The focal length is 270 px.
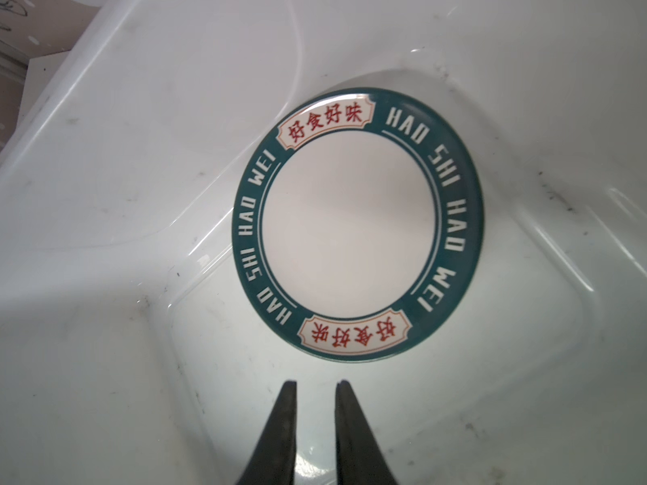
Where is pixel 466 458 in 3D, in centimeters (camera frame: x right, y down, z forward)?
(9.0, 12.9, 17.8)

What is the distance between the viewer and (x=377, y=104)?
0.19 m

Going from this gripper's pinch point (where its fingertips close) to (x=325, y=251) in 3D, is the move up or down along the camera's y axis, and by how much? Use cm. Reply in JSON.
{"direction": "up", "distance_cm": 4.2}

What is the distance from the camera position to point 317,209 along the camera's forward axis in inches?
8.68

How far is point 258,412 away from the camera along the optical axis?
0.765ft

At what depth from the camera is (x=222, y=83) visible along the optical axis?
16.6cm

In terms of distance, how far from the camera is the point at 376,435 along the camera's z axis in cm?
20.0

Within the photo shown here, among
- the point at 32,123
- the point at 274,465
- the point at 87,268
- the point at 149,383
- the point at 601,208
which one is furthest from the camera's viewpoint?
the point at 149,383

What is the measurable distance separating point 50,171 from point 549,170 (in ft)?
0.99

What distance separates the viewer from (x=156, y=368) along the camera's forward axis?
10.49 inches

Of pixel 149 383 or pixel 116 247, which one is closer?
pixel 116 247

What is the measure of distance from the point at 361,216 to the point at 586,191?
0.446ft

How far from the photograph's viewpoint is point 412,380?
19.4 cm

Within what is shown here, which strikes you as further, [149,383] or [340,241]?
[149,383]

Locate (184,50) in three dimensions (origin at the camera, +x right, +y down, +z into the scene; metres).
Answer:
(-0.074, -0.095, 0.140)

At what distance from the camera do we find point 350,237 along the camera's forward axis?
0.688 feet

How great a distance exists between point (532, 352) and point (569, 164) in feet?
0.37

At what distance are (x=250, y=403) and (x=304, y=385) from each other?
0.06m

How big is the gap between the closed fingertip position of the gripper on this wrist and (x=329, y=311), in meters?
0.11

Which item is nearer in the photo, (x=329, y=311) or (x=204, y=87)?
(x=204, y=87)

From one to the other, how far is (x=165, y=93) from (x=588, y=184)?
0.26m

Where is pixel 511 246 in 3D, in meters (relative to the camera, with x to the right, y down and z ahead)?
(0.121, 0.002, 0.180)

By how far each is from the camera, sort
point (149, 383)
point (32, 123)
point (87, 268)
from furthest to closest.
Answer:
point (149, 383) > point (87, 268) > point (32, 123)

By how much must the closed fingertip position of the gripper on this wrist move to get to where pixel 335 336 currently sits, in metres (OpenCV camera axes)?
(0.012, 0.015, 0.105)

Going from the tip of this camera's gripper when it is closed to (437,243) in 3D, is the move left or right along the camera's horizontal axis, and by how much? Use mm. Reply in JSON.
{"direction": "right", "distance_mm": 78}

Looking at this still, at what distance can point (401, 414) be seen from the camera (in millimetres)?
195

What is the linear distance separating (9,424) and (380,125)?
0.32 m
